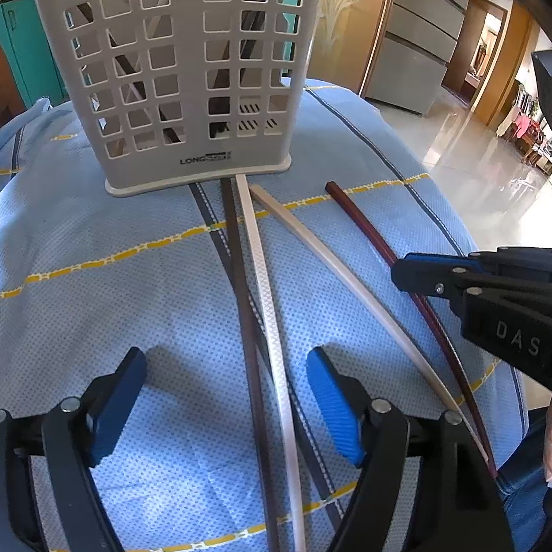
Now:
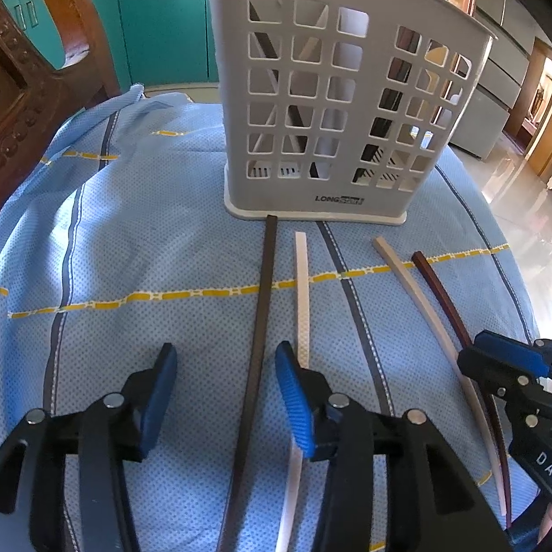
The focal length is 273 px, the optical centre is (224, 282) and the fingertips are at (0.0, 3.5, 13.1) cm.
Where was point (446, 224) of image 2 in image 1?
[347, 166]
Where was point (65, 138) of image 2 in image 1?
out of view
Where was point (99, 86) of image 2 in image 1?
[4, 107]
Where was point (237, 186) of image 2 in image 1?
[106, 168]
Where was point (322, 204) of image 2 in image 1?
[190, 167]
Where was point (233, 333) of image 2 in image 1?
[111, 296]
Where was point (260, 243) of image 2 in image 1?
[135, 214]
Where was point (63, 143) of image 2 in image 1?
out of view
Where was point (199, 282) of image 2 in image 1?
[80, 258]
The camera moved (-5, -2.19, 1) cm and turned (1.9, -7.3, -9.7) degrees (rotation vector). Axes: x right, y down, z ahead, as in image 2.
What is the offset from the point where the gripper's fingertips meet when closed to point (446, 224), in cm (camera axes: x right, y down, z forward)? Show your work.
In image 1: (347, 166)
Lens distortion: too large to triangulate
Estimated depth ≈ 16.4 cm
Right of the camera ≈ 18.2 cm
Down from the camera ≈ -4.8 cm
From the fingertips = (right, down, depth) - fingertips = (18.2, -4.8, 16.4) - (0.0, 3.5, 13.1) = (18.2, -8.3, 3.3) cm
If I closed now, would that point be between the fingertips? no
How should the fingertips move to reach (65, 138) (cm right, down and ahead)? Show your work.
In image 1: out of view, so can't triangulate
Estimated depth ≈ 17.5 cm
Right of the camera ≈ -13.3 cm
Down from the camera ≈ -12.1 cm
From the fingertips = (right, down, depth) - fingertips = (-13.3, -12.1, 17.5) - (0.0, 3.5, 13.1) = (-13.3, -15.6, 4.4) cm
If I closed now, would that point be between the fingertips? no
